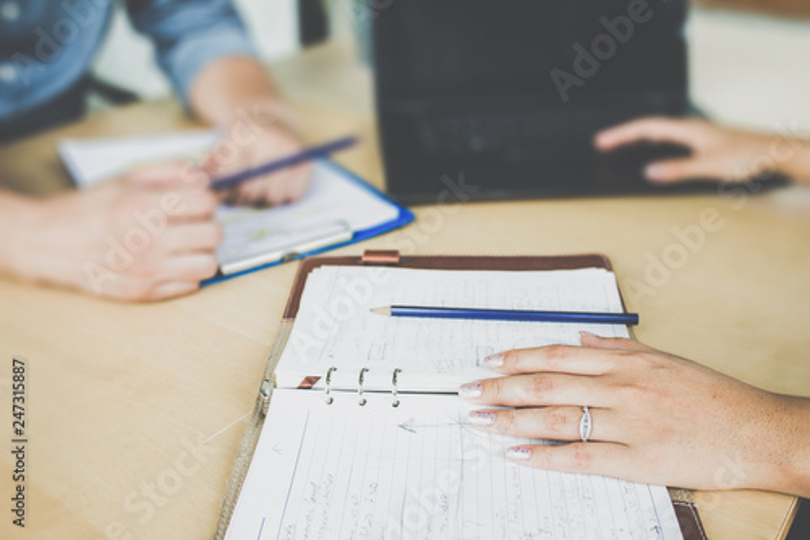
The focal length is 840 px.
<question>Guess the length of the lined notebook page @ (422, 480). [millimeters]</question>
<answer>228</answer>
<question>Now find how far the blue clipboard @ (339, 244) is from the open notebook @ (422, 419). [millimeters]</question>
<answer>205</answer>
